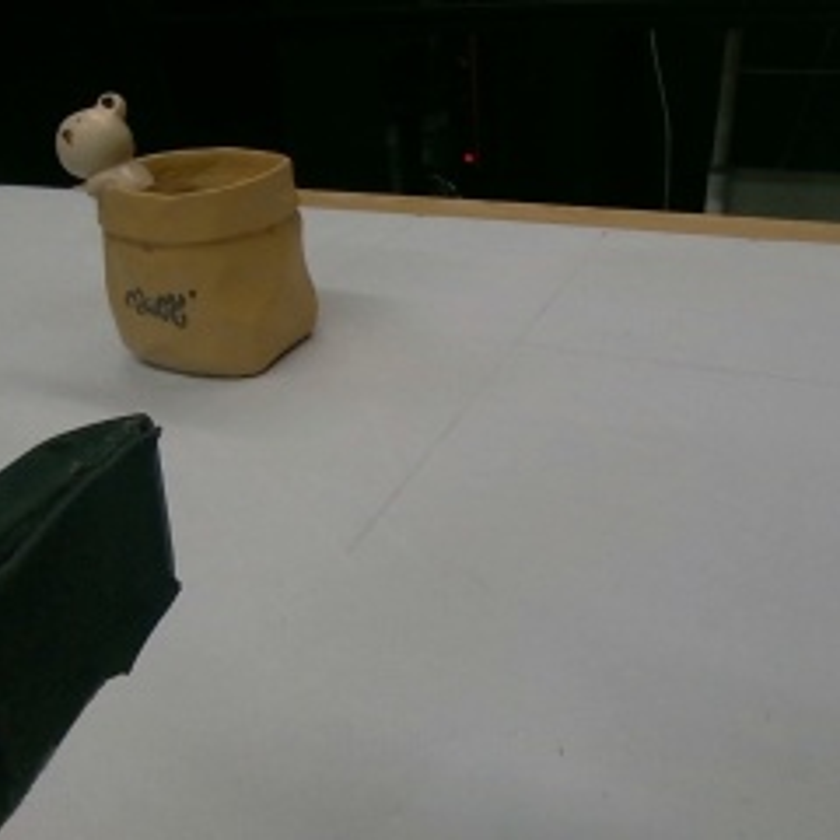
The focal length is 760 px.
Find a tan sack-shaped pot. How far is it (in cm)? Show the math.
Location: (211, 288)
Opposite edges: (105, 274), (303, 252)
Size in pixels = √((303 - 105)² + (274 - 252)²) = 199 px
Physical size ≈ 7.9 cm
Distance = focal length × physical size / size in pixels = 760 × 7.9 / 199 = 30.2 cm
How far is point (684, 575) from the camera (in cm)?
20.2
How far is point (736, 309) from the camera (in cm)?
33.8
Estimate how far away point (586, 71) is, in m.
1.610
